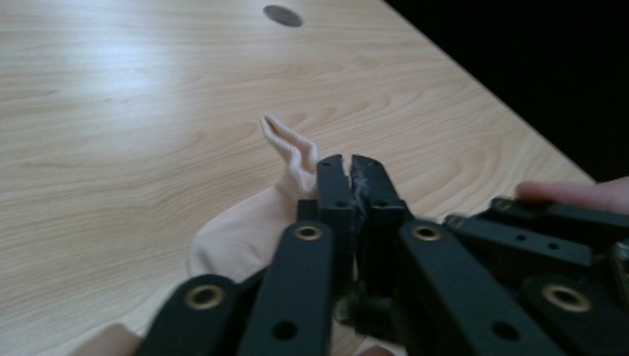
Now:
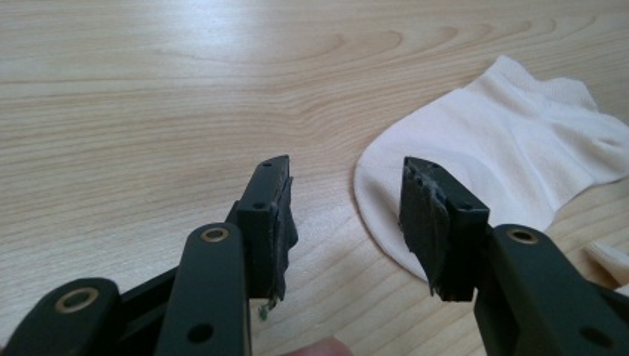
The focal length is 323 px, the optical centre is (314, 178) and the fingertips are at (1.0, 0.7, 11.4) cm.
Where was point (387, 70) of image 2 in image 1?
[239, 156]
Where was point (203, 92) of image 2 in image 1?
[69, 196]
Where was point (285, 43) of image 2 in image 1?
[149, 144]
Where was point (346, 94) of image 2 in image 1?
[200, 182]
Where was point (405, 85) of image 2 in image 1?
[254, 167]
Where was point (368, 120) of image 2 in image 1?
[218, 202]
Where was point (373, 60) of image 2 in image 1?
[227, 149]
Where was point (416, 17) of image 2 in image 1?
[270, 107]
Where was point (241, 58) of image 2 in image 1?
[105, 162]
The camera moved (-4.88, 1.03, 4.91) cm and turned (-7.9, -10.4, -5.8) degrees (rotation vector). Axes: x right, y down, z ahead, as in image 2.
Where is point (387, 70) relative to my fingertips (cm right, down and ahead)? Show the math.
Same point in image 1: (239, 156)
Lens distortion: small
Corrected for the turn = (239, 156) rotated by (7.9, 10.4, 5.8) degrees = (303, 107)
Disparity in x = 303 - 387 = -84 px
Pixels from centre = 303 - 314 = -11 px
Depth = (focal length · move right - pixels from centre · move ahead) / disparity = (323 · (-4.88) - (-11) · 4.91) / (-84) = (-1576.24 - (-54.01)) / (-84) = -1522.23 / (-84) = 18.1 cm
Right of the camera = (x - centre x) · depth / focal length = (387 - 314) · 18.1 / 323 = 4.1 cm
Down from the camera = (y - centre y) · depth / focal length = (70 - 178) · 18.1 / 323 = -6.1 cm
Offset = (right, down, depth) - fingertips = (4.1, -6.1, 18.1) - (1.0, 0.7, 11.4) = (3.1, -6.8, 6.7) cm
Between the fingers? no
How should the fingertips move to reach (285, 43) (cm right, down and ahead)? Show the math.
Same point in image 1: (149, 144)
Lens distortion: small
Corrected for the turn = (149, 144) rotated by (7.9, 10.4, 5.8) degrees = (220, 89)
Disparity in x = 220 - 285 = -65 px
Pixels from centre = 220 - 314 = -94 px
Depth = (focal length · move right - pixels from centre · move ahead) / disparity = (323 · (-4.88) - (-94) · 4.91) / (-65) = (-1576.24 - (-461.54)) / (-65) = -1114.7 / (-65) = 17.1 cm
Right of the camera = (x - centre x) · depth / focal length = (285 - 314) · 17.1 / 323 = -1.5 cm
Down from the camera = (y - centre y) · depth / focal length = (43 - 178) · 17.1 / 323 = -7.1 cm
Offset = (right, down, depth) - fingertips = (-1.5, -7.1, 17.1) - (1.0, 0.7, 11.4) = (-2.5, -7.8, 5.7) cm
Between the fingers? no
